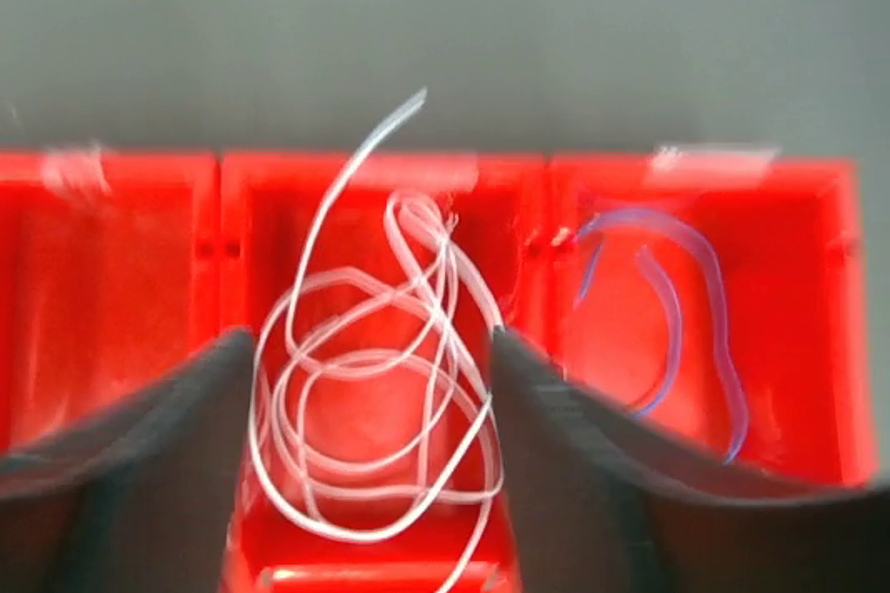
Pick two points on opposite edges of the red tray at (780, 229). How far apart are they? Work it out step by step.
Actual size ≈ 12.1 cm
Edges: (554, 320), (864, 320)
Size in pixels = 864 − 554 = 310 px
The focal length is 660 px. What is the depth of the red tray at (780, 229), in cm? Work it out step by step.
Depth = focal length × actual size / size in pixels = 660 × 12.1 / 310 = 25.8 cm
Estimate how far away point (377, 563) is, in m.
0.262
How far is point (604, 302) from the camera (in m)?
0.316
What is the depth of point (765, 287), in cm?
28.6
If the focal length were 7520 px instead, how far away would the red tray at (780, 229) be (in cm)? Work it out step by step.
Depth = focal length × actual size / size in pixels = 7520 × 12.1 / 310 = 293.5 cm
